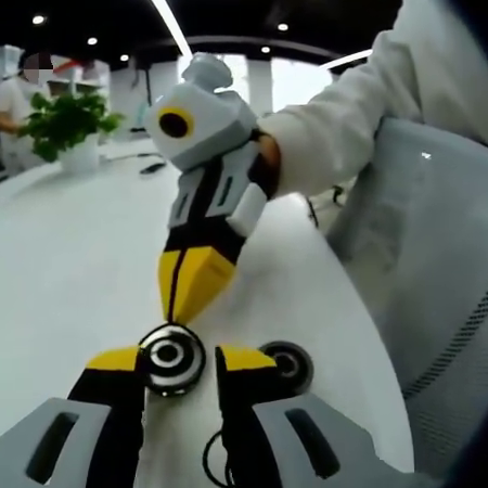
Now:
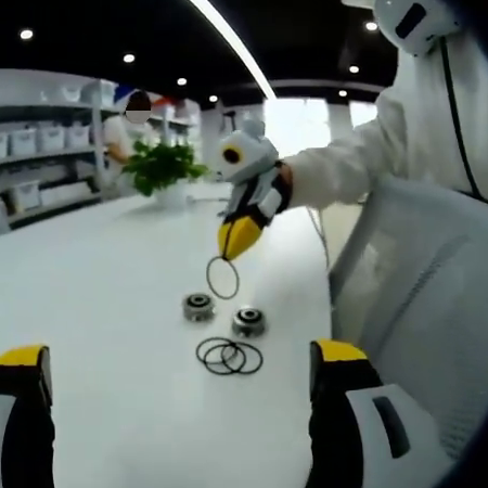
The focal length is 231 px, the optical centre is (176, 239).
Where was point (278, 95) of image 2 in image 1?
[194, 52]
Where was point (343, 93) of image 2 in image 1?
[266, 50]
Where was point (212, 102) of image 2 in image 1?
[123, 61]
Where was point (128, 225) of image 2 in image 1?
[29, 202]
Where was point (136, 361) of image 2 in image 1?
out of view
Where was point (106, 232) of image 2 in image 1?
[1, 218]
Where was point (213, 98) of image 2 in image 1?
[124, 57]
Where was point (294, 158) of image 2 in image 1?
moved
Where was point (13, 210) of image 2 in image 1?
out of view
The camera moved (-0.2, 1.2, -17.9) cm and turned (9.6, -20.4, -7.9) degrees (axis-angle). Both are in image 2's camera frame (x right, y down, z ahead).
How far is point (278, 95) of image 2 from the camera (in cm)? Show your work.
Match in image 1: (194, 52)
Lens distortion: too large to triangulate
Depth ≈ 406.7 cm
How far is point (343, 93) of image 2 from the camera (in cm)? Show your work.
Match in image 1: (266, 50)
Lens distortion: too large to triangulate
Depth ≈ 317.9 cm
